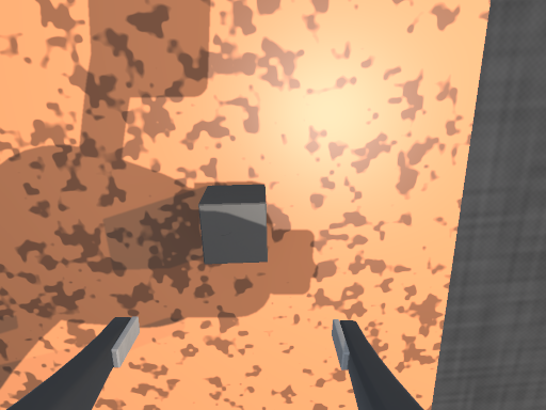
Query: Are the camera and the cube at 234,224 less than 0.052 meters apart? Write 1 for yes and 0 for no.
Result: 0
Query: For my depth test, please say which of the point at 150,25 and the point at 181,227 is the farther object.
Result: The point at 181,227.
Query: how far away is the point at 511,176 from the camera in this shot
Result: 0.152 meters.
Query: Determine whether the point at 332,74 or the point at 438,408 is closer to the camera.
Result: The point at 332,74.
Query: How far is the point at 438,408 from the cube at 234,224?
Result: 0.178 meters.
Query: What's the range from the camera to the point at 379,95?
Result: 0.137 meters.
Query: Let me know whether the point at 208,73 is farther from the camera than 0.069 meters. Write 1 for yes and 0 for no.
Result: 1
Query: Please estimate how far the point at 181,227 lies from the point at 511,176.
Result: 0.152 meters.
